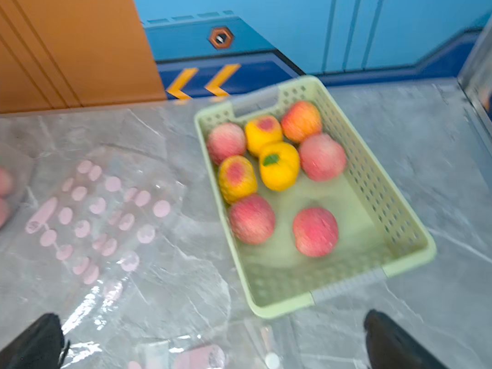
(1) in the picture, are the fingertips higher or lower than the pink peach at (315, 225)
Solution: Lower.
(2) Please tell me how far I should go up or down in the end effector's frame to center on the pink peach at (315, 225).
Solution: Down: 15.7 cm.
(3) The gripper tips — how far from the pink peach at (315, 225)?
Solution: 31.9 cm.
